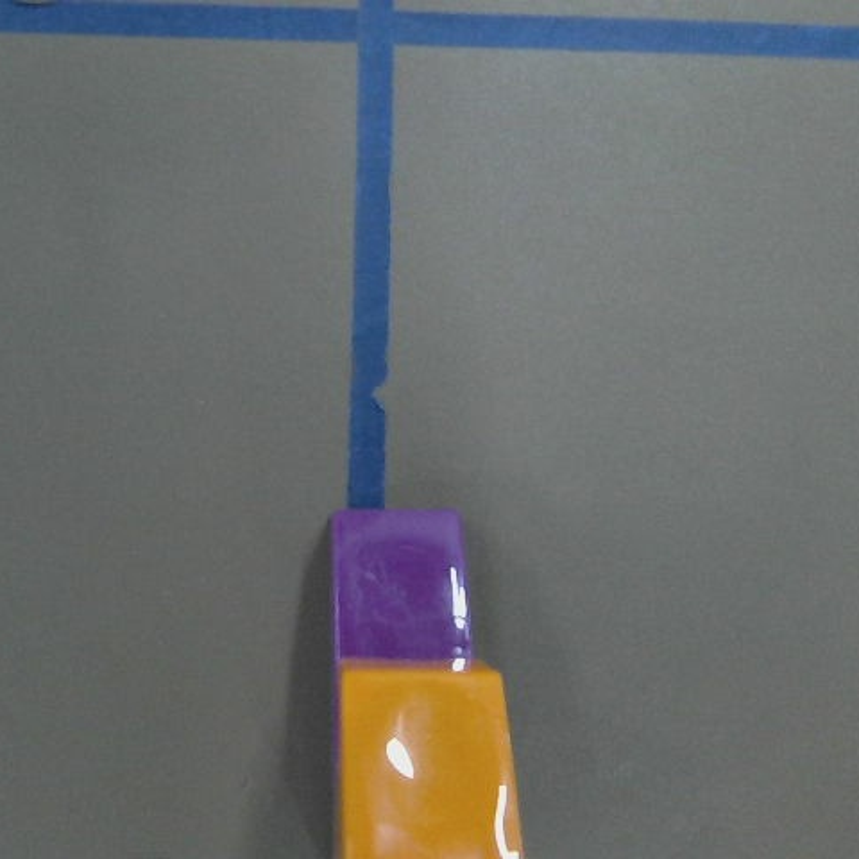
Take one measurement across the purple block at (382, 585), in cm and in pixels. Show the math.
Real size ≈ 3.1 cm
Endpoints: (333, 585), (466, 585)
Size in the image = 466 - 333 = 133 px
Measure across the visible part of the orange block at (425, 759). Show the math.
Real size ≈ 3.2 cm
Endpoints: (340, 759), (510, 759)
Size in the image = 510 - 340 = 170 px
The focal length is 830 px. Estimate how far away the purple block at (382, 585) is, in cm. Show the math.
Depth = focal length × real size / size in the image = 830 × 3.1 / 133 = 19.3 cm
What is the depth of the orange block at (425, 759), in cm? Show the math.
Depth = focal length × real size / size in the image = 830 × 3.2 / 170 = 15.6 cm
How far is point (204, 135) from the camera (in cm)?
22.6
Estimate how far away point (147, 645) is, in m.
0.211
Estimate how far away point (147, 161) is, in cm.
22.5
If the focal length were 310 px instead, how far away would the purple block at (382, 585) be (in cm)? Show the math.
Depth = focal length × real size / size in the image = 310 × 3.1 / 133 = 7.2 cm
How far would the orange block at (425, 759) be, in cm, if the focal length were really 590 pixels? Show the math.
Depth = focal length × real size / size in the image = 590 × 3.2 / 170 = 11.1 cm
